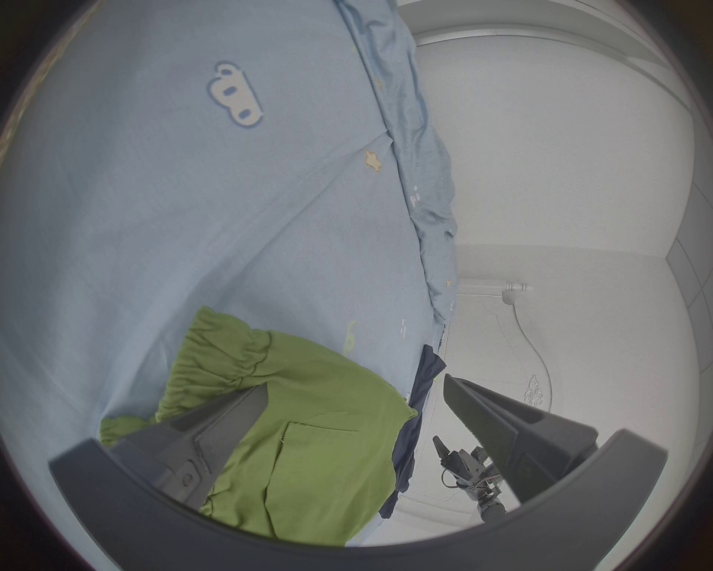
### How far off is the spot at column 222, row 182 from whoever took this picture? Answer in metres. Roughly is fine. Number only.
0.08

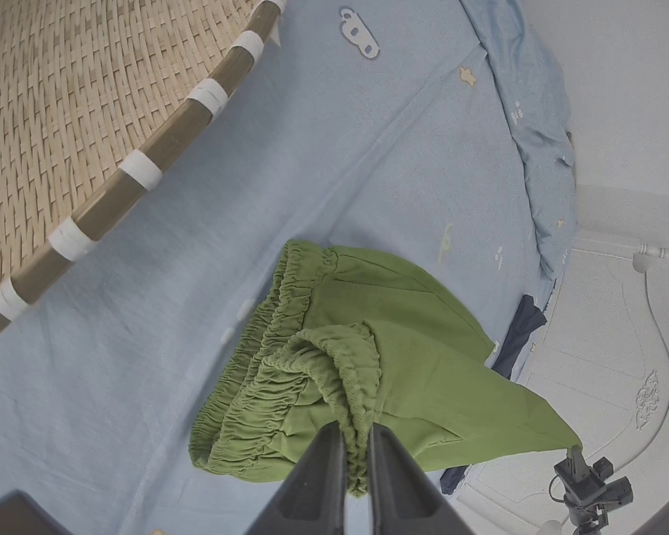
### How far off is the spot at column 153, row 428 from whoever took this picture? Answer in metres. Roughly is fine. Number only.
0.12

